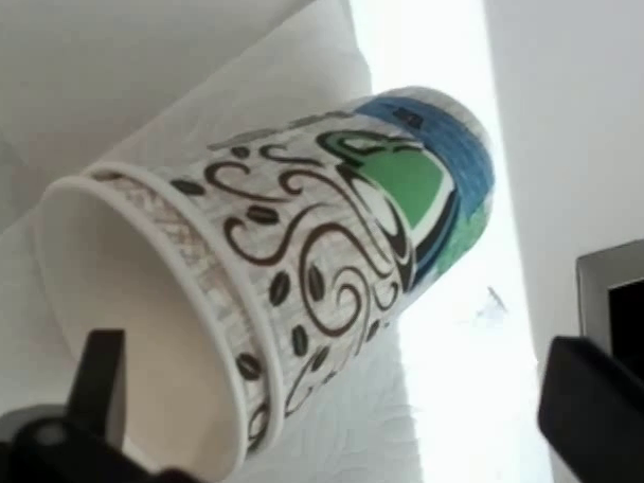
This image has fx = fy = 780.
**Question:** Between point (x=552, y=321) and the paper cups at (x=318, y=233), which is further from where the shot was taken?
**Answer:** point (x=552, y=321)

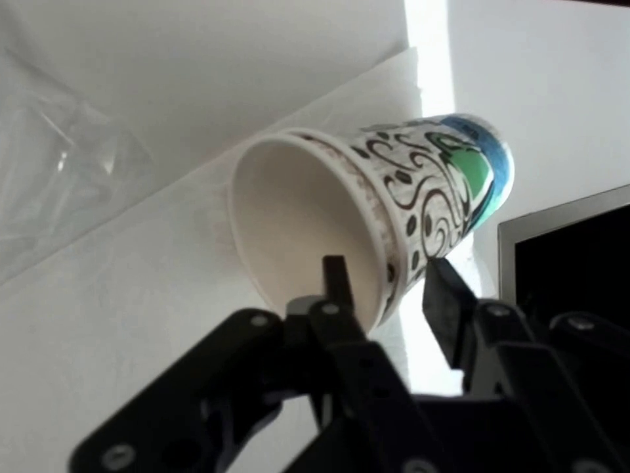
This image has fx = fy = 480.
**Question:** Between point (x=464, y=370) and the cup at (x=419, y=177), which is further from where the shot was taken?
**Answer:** the cup at (x=419, y=177)

